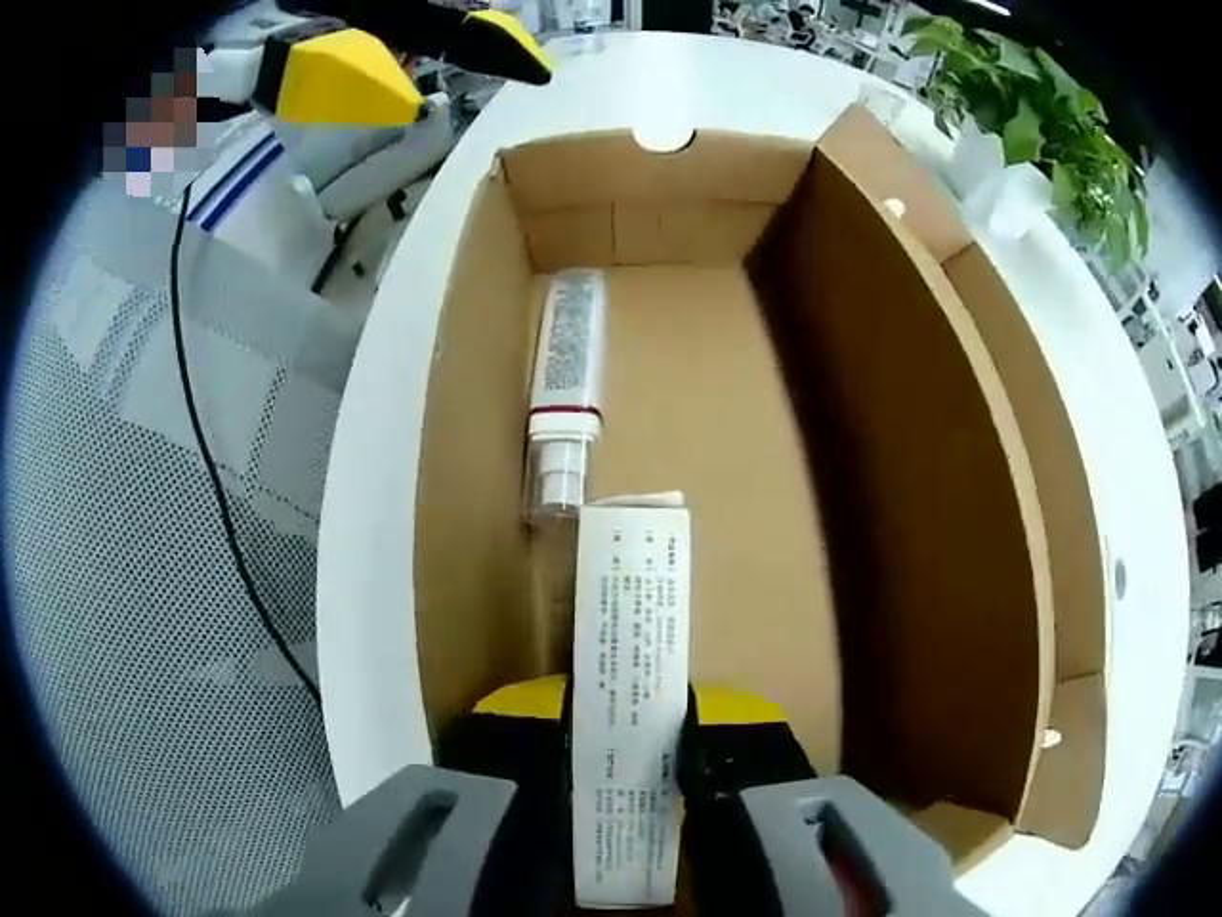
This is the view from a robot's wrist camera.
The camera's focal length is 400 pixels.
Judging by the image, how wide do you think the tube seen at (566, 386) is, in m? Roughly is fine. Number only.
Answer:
0.03
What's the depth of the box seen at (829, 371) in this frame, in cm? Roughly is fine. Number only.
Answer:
17
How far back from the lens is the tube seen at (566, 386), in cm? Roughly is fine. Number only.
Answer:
15
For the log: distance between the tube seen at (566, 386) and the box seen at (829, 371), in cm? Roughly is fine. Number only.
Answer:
12
